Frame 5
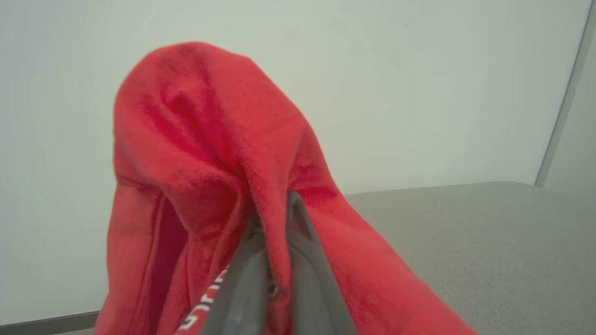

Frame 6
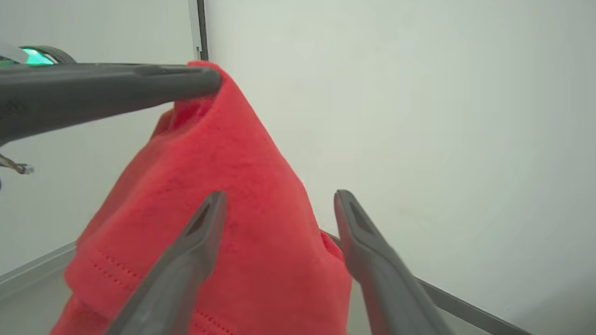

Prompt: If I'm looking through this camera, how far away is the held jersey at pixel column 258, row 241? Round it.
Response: approximately 12 centimeters

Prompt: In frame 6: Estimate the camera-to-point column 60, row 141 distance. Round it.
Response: approximately 57 centimeters

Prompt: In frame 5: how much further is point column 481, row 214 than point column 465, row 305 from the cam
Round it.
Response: approximately 27 centimeters

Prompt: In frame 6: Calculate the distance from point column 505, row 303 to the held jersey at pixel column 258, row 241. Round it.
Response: approximately 63 centimeters

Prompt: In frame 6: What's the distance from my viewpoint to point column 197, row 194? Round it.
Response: approximately 12 centimeters

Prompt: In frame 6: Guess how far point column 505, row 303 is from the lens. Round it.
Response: approximately 51 centimeters

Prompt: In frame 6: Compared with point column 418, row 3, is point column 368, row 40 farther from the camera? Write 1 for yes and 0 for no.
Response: 1

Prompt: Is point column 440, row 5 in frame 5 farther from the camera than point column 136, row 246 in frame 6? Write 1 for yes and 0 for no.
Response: 1

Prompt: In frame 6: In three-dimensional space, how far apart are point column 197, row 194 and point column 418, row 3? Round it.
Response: approximately 52 centimeters

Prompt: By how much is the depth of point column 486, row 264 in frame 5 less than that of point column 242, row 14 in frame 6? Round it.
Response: 31 centimeters

